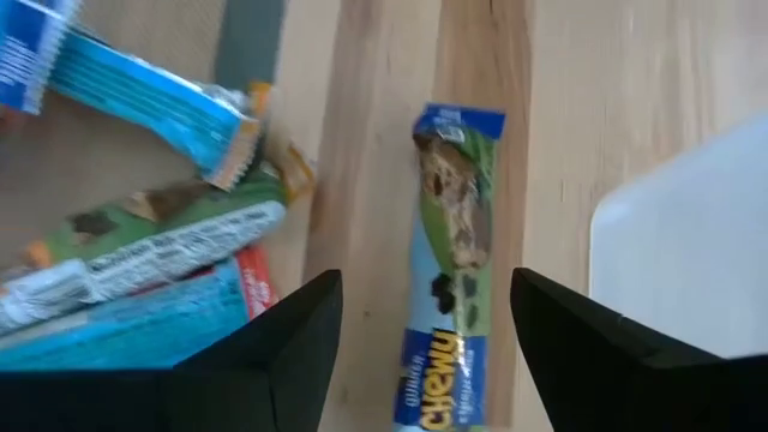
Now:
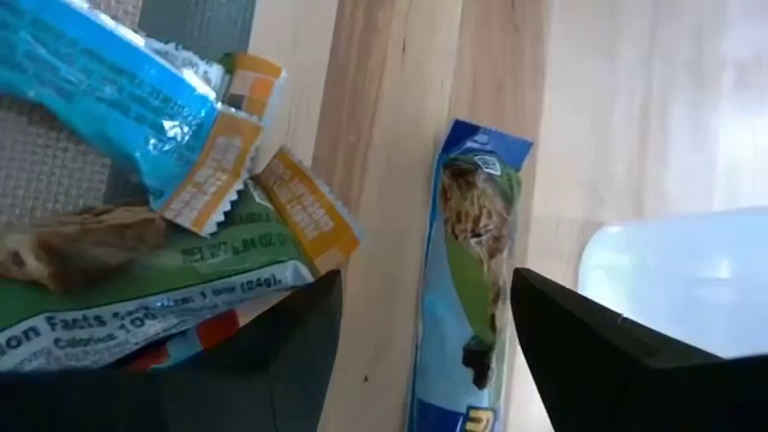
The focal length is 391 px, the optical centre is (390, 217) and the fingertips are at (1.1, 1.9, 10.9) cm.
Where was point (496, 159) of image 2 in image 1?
[461, 129]
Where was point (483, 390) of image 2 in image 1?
[446, 315]
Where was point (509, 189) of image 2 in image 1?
[473, 151]
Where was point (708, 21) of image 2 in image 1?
out of view
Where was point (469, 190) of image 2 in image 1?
[429, 154]
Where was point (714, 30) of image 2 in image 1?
out of view
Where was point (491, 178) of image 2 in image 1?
[451, 143]
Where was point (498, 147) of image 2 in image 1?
[469, 120]
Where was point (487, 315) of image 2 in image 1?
[449, 252]
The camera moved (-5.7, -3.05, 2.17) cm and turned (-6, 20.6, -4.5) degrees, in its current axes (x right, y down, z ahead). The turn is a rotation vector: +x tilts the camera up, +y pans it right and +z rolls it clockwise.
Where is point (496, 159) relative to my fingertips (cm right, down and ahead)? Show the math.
Same point in image 1: (461, 129)
Lens distortion: small
Without the rotation = (461, 129) rotated by (6, -20.6, 4.5) degrees = (328, 85)
Disparity in x = 328 − 496 = -168 px
Pixels from centre = 328 − 390 = -62 px
Depth = (focal length × move right − pixels from centre × move ahead) ÷ disparity = (391 × (-5.7) − (-62) × 2.17) ÷ (-168) = (-2228.7 − (-134.54)) ÷ (-168) = -2094.16 ÷ (-168) = 12.5 cm
Right of the camera = (x − centre x) × depth ÷ focal length = (496 − 390) × 12.5 ÷ 391 = 3.4 cm
Down from the camera = (y − centre y) × depth ÷ focal length = (159 − 217) × 12.5 ÷ 391 = -1.9 cm
From the fingertips = (right, down, depth) − fingertips = (3.4, -1.9, 12.5) − (1.1, 1.9, 10.9) = (2.3, -3.8, 1.6) cm
Is that point where the fingertips would close? no
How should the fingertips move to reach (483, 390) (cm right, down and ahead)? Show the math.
Same point in image 1: (446, 315)
Lens distortion: small
Without the rotation = (446, 315) rotated by (6, -20.6, 4.5) degrees = (298, 272)
Disparity in x = 298 − 483 = -185 px
Pixels from centre = 298 − 390 = -92 px
Depth = (focal length × move right − pixels from centre × move ahead) ÷ disparity = (391 × (-5.7) − (-92) × 2.17) ÷ (-185) = (-2228.7 − (-199.64)) ÷ (-185) = -2029.06 ÷ (-185) = 11.0 cm
Right of the camera = (x − centre x) × depth ÷ focal length = (483 − 390) × 11.0 ÷ 391 = 2.6 cm
Down from the camera = (y − centre y) × depth ÷ focal length = (390 − 217) × 11.0 ÷ 391 = 4.9 cm
From the fingertips = (right, down, depth) − fingertips = (2.6, 4.9, 11.0) − (1.1, 1.9, 10.9) = (1.5, 3.0, 0.1) cm
Is that point where the fingertips would close? no
